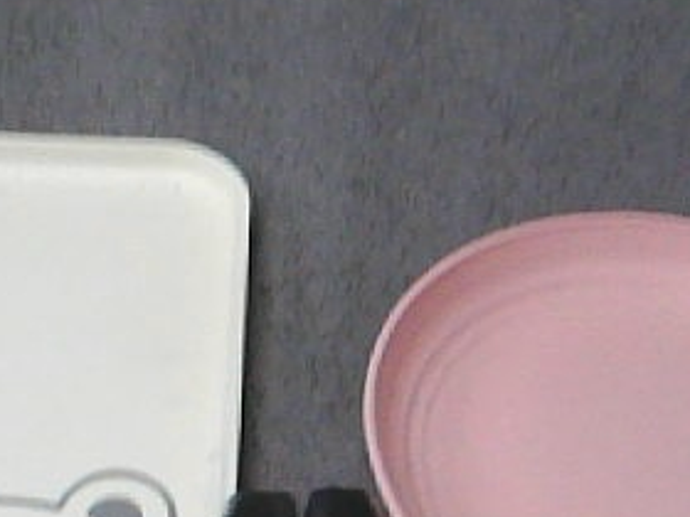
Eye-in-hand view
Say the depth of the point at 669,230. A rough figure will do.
441 millimetres

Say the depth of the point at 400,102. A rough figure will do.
531 millimetres

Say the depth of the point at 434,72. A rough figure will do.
550 millimetres

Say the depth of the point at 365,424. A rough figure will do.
358 millimetres

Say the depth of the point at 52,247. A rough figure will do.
440 millimetres

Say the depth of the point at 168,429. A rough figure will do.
383 millimetres

